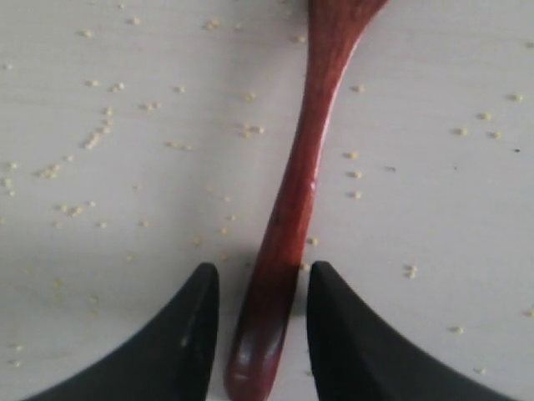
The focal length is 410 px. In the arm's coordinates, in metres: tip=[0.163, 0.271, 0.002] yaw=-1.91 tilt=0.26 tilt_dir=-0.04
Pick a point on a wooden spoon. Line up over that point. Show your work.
Wooden spoon: pixel (338, 22)
Spot straight below the gripper: (263, 292)
Error right in the image ≈ 0.019 m
Error up in the image ≈ 0.076 m
Image right, in the arm's axes = (cos(yaw), sin(yaw)) = (cos(-1.91), sin(-1.91)) = (-0.333, -0.943)
Image up, in the arm's axes = (-sin(yaw), cos(yaw)) = (0.943, -0.333)
Move = error right × image right + error up × image up = 0.019 × (-0.333, -0.943) + 0.076 × (0.943, -0.333) = (0.065, -0.043) m
Goal = tip + move = (0.163, 0.271) + (0.065, -0.043) = (0.228, 0.228) m
Length of the move = √(0.065² + (-0.043)²) = 0.078 m
Lined up to begin with (within 0.02 m)? 0.078 ≥ 0.02, so no
